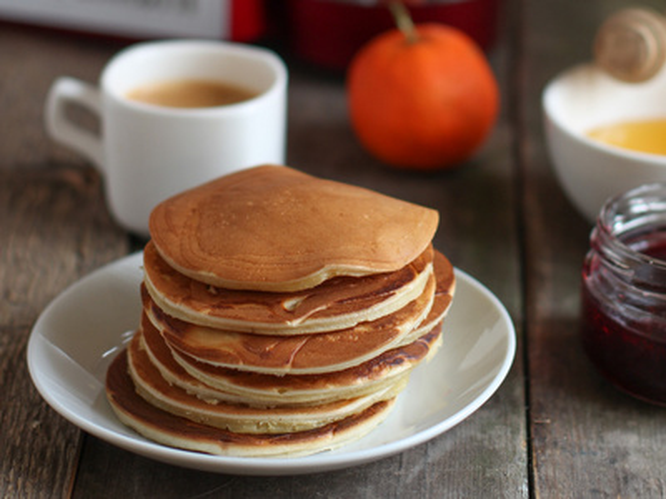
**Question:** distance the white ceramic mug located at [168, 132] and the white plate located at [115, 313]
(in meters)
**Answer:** roughly 0.10 m

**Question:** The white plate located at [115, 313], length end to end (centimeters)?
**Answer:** roughly 18 cm

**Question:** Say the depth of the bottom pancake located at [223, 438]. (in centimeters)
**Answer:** roughly 51 cm

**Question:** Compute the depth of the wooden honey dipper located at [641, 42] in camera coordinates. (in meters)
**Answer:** roughly 0.69 m

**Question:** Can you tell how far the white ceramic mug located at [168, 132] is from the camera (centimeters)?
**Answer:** roughly 65 cm

